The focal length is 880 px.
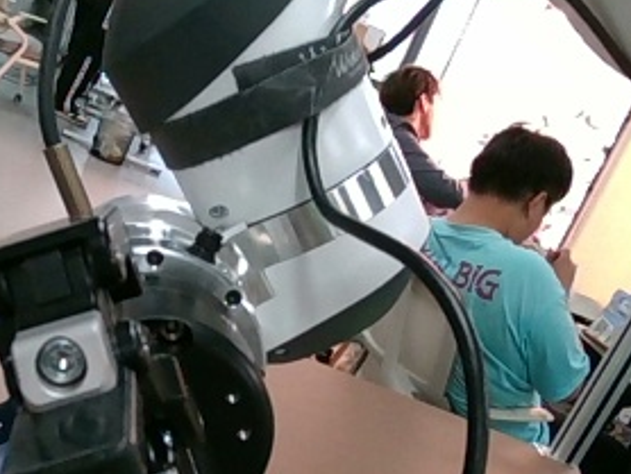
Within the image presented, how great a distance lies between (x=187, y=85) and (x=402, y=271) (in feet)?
0.43

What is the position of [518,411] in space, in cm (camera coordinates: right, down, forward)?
(40.9, 35.6, 179.1)

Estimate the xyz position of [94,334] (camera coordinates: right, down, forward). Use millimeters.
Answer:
(-65, 29, 252)

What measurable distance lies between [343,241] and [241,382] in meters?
0.12

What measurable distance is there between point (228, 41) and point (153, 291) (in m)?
0.13

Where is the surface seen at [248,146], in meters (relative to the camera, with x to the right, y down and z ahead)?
(-0.030, -0.039, 0.390)

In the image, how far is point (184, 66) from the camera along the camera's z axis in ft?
1.25

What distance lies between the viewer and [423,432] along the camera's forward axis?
4.146ft

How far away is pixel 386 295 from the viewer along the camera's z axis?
41.3 centimetres

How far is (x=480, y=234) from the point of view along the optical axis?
6.147ft

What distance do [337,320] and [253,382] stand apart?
10.5 cm

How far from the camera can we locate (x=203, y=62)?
1.245 ft

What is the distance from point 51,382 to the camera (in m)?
0.25

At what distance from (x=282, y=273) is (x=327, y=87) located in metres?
0.09

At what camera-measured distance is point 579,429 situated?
4.718 ft

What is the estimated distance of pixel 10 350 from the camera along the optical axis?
26.1cm

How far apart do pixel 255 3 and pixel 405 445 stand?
904 millimetres

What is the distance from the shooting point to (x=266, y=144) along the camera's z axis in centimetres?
39.1
